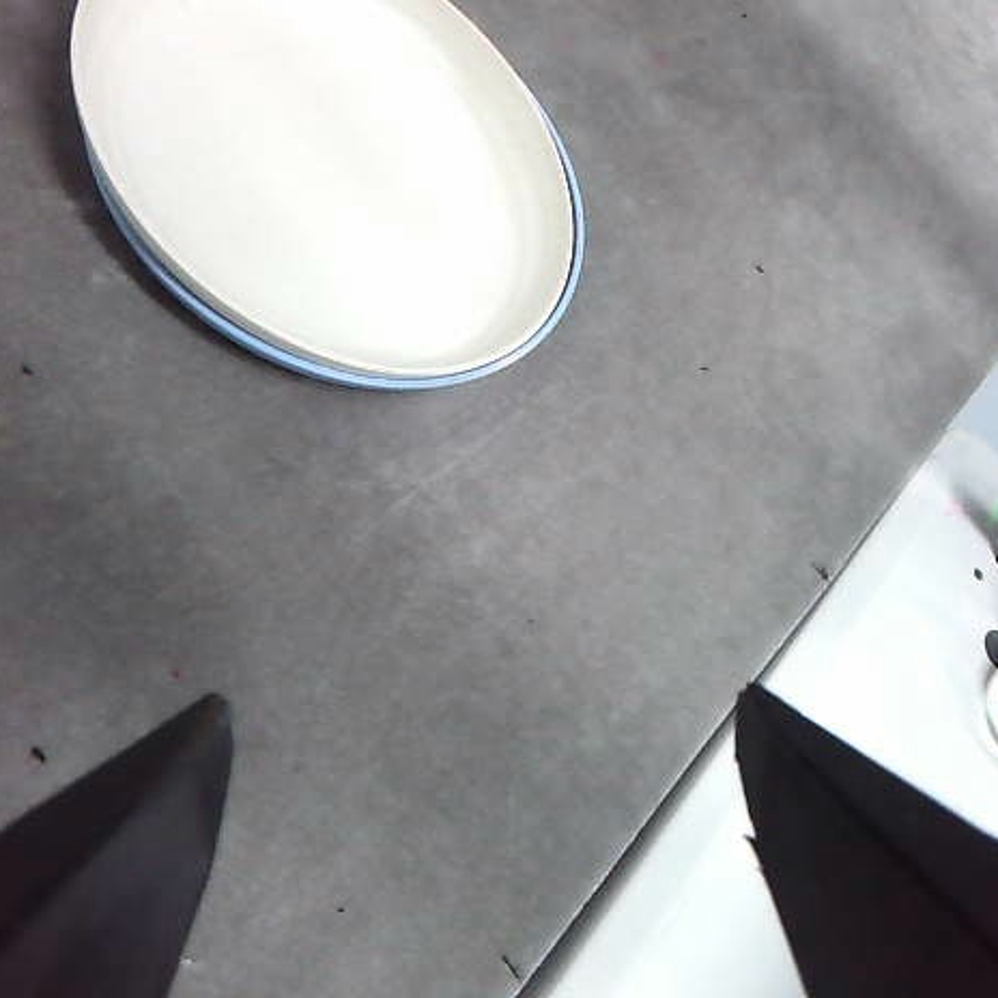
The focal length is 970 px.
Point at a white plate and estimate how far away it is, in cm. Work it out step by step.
Position in the image: (321, 160)
Edge pixels: (93, 178), (575, 178)
Span in pixels = 575 - 93 = 482 px
Actual span ≈ 20.0 cm
Distance from the camera = focal length · actual span / span in pixels = 970 · 20.0 / 482 = 40.2 cm
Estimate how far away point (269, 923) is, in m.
0.287
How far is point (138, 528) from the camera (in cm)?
31.4
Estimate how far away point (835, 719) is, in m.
0.407
